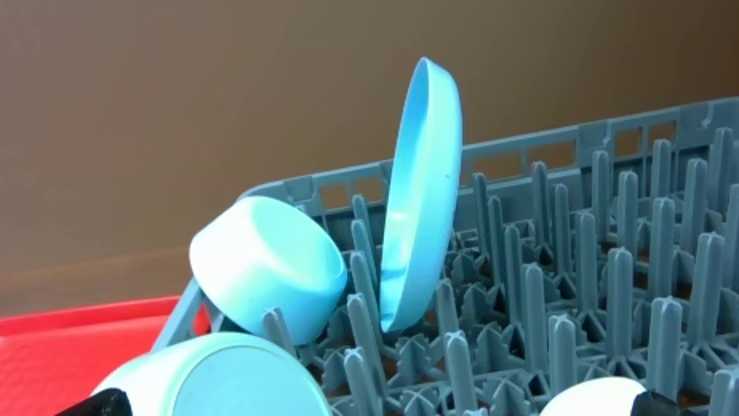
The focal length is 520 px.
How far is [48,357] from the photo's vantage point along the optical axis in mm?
482

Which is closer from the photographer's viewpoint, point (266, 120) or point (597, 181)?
point (597, 181)

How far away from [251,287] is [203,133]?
31.5cm

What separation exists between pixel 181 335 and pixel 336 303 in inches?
4.39

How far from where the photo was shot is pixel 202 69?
568 millimetres

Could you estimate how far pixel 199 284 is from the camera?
13.44 inches

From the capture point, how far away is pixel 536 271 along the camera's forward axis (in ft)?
0.976

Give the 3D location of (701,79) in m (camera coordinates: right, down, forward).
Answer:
(0.362, -0.140, 0.559)

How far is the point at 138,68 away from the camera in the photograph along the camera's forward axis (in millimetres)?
569

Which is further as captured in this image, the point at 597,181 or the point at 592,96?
the point at 592,96

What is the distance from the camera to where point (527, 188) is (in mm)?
494

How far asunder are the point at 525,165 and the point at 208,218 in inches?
14.83

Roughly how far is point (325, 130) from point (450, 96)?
0.311 m

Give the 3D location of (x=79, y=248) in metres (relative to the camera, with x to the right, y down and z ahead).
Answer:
(-0.366, 0.052, 0.657)

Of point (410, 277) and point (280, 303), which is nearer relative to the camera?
point (410, 277)

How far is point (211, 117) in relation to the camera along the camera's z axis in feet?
1.929

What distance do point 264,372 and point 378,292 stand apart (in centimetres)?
19.7

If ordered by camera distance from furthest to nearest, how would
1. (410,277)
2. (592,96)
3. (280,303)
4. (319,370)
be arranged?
1. (592,96)
2. (319,370)
3. (280,303)
4. (410,277)

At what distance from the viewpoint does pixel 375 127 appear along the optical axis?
58.8 centimetres

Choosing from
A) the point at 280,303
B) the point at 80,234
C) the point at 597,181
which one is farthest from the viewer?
the point at 80,234

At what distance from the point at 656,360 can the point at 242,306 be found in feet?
0.795

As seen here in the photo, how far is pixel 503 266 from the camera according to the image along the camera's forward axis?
41.7 centimetres

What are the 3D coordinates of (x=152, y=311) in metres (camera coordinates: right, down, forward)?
(-0.214, 0.102, 0.513)
